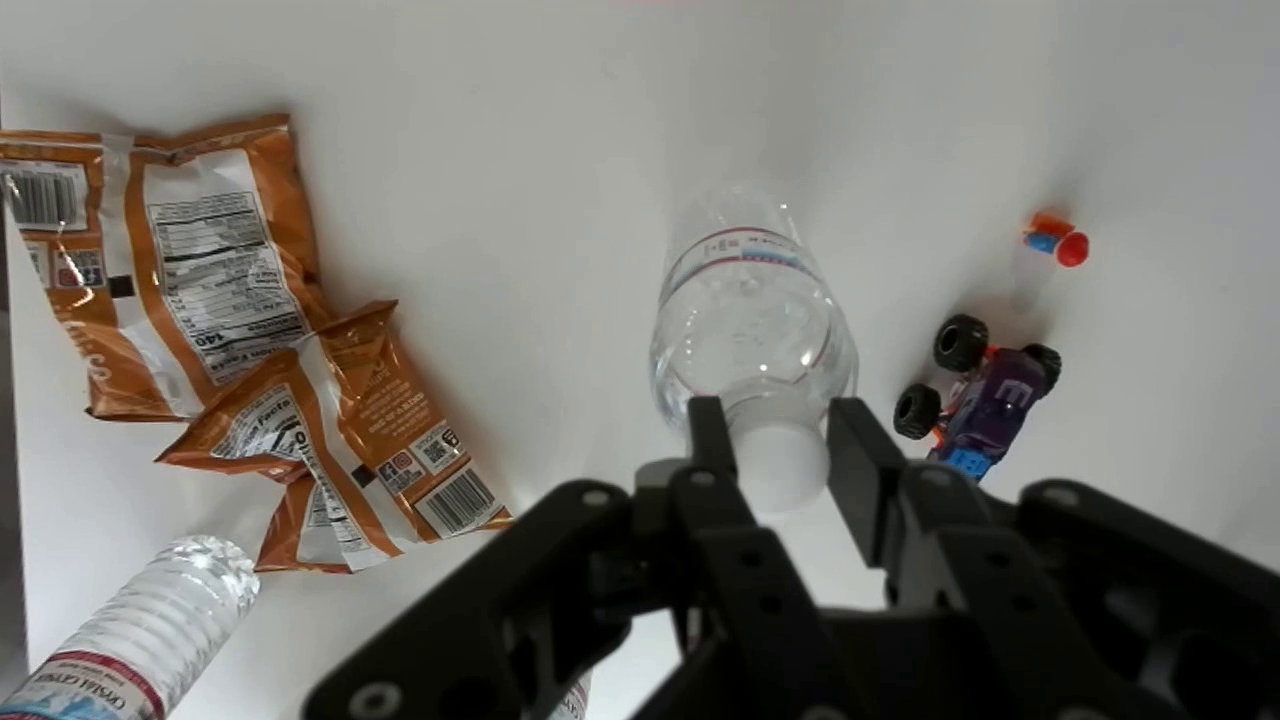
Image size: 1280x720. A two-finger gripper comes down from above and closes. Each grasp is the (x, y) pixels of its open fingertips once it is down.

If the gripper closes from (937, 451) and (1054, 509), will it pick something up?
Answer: No

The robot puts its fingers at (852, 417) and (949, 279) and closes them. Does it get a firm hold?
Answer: No

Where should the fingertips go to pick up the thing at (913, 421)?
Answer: [[911, 460], [1022, 312]]

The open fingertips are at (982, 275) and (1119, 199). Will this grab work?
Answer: Yes

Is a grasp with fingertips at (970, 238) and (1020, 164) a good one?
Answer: No

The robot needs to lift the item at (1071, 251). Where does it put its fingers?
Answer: [[1020, 267], [1075, 196]]

